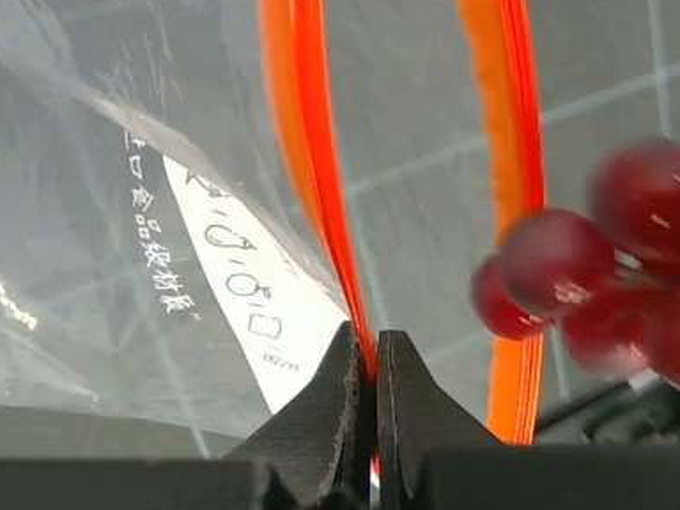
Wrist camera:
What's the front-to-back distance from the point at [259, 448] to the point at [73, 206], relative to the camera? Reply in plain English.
The point at [73, 206] is farther by 0.218 metres.
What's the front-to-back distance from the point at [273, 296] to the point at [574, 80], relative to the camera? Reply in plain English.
The point at [574, 80] is farther by 0.057 metres.
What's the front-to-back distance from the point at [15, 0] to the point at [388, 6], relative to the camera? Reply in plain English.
The point at [388, 6] is farther by 0.054 metres.
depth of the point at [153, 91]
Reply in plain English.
Estimated at 0.301 metres.
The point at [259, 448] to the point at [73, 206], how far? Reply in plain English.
Approximately 0.245 metres.
